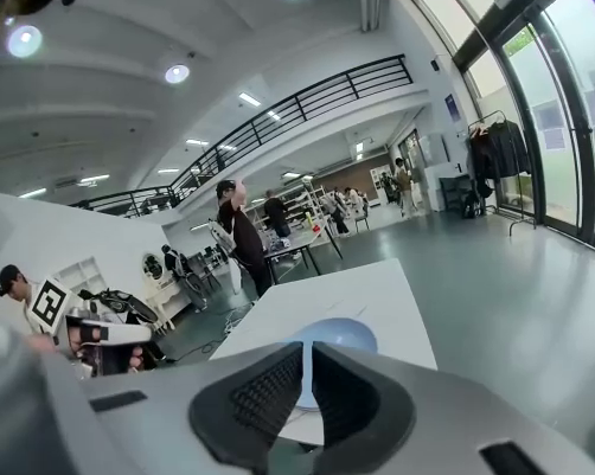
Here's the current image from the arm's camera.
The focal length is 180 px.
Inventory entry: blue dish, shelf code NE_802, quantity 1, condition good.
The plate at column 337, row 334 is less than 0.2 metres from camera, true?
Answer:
no
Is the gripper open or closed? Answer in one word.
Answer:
Closed
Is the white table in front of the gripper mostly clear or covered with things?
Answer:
The white table is mostly clear.
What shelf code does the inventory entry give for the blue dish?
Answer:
The shelf code for the blue dish is NE_802.
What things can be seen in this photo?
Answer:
There is a gripper, a white table with a round blue dish, several people, other tables, a rack of dark clothes, a balcony with black railings, ceiling lights and large glass doors.
